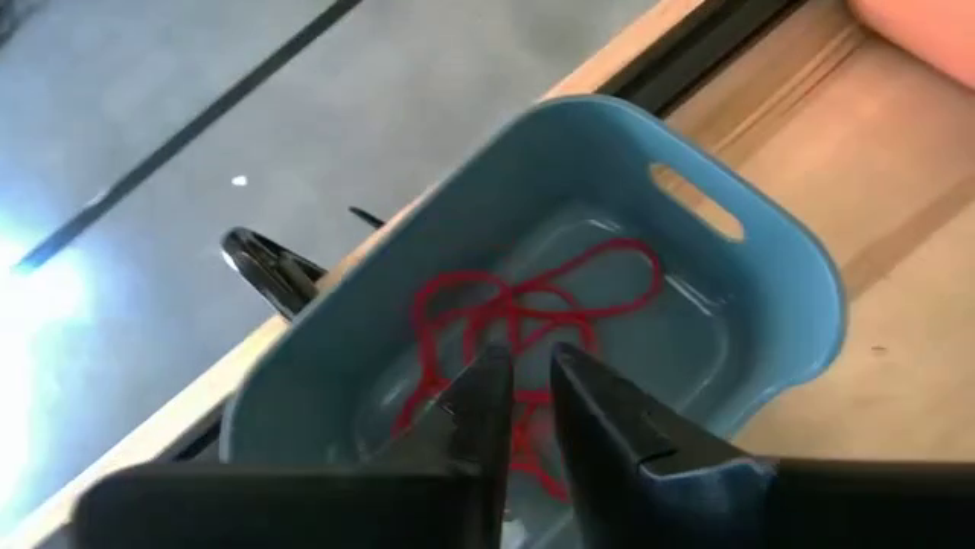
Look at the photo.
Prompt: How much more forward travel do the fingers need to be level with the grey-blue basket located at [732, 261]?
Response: About 4.5 cm along the axis.

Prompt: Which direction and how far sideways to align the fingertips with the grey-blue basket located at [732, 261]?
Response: My estimate is 6.2 cm right.

